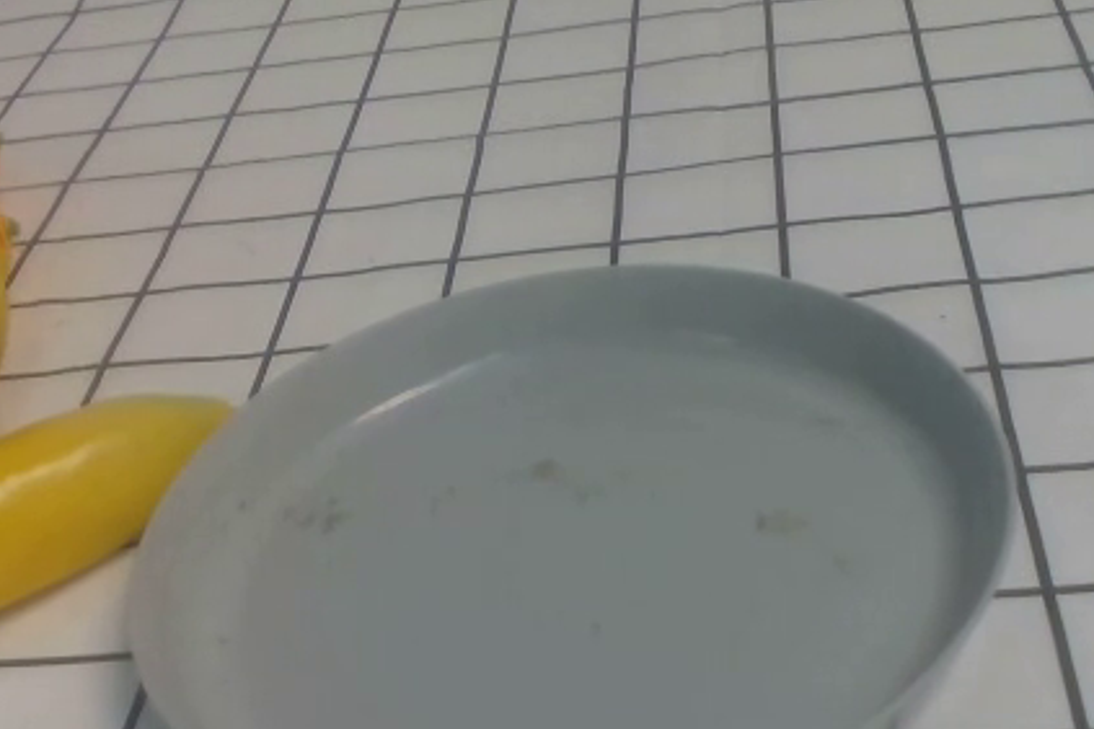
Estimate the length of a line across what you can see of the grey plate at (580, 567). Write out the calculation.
Real size ~ 18.8 cm
Opposite edges: (134, 633), (1009, 508)
Size in the image = sqrt((1009 - 134)**2 + (633 - 508)**2) = 884 px
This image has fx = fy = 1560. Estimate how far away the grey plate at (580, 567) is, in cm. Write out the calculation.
Depth = focal length * real size / size in the image = 1560 * 18.8 / 884 = 33.2 cm
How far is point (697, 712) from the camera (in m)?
0.315
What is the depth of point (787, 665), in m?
0.321
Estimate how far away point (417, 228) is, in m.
0.502
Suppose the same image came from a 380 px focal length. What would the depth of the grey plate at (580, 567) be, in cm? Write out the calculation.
Depth = focal length * real size / size in the image = 380 * 18.8 / 884 = 8.1 cm
